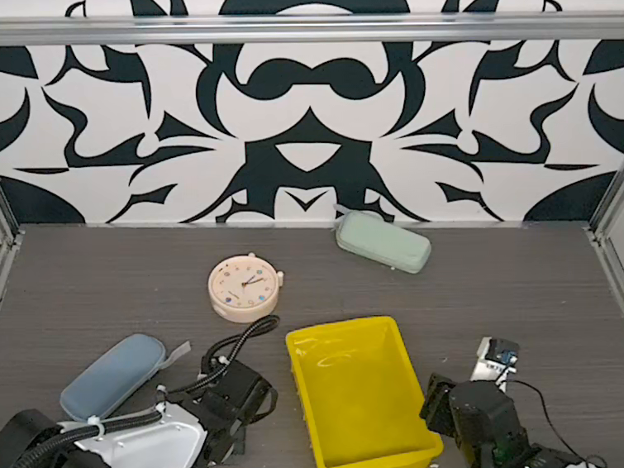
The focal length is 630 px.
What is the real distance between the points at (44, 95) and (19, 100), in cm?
4.4
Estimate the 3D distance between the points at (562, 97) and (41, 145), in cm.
92.4
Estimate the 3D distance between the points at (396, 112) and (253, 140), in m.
0.26
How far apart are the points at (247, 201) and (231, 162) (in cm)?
9.9
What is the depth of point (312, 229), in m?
1.25
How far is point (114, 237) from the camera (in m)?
1.27
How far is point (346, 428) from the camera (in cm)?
95.3
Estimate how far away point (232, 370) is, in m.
0.77
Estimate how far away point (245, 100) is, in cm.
107.4
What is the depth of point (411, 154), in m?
1.15
